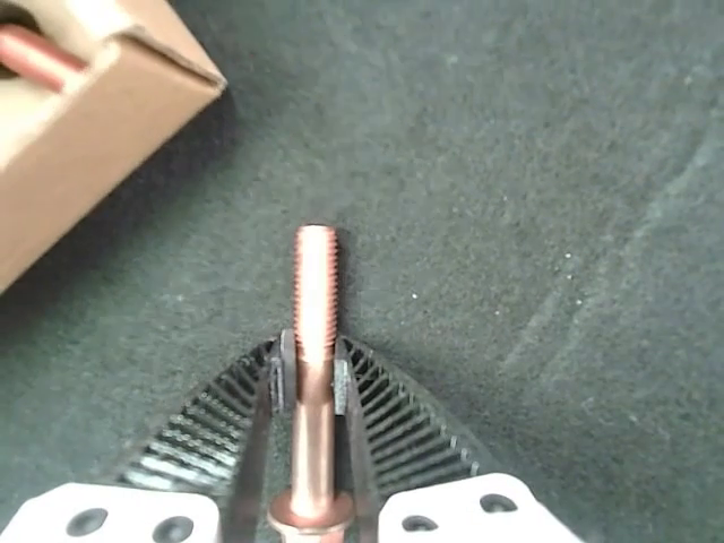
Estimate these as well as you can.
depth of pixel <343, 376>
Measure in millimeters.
About 121 mm.
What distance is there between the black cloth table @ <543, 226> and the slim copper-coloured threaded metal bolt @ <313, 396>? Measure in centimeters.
About 7 cm, straight-line.
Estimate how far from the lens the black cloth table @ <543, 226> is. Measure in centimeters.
It's about 12 cm away.
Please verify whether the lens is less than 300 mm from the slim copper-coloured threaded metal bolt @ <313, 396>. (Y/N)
Y.
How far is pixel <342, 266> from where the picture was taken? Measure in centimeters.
13 cm or so.
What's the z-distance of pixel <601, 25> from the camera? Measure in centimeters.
The camera is 12 cm from pixel <601, 25>.
